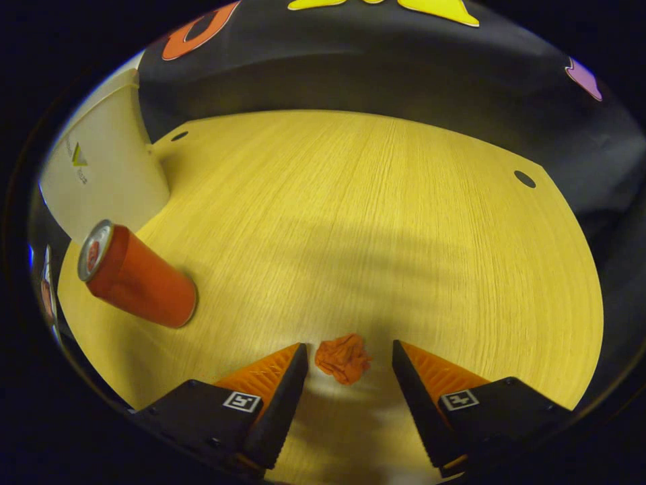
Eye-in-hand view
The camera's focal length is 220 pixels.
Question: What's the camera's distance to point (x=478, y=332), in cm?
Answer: 13.7 cm

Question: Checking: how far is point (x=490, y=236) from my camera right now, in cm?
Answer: 19.5 cm

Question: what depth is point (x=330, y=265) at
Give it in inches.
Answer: 7.4 in

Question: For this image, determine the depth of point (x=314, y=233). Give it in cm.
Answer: 21.1 cm

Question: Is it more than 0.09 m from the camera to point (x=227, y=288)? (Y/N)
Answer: Y

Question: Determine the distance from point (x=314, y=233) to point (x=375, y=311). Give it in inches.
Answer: 4.0 in

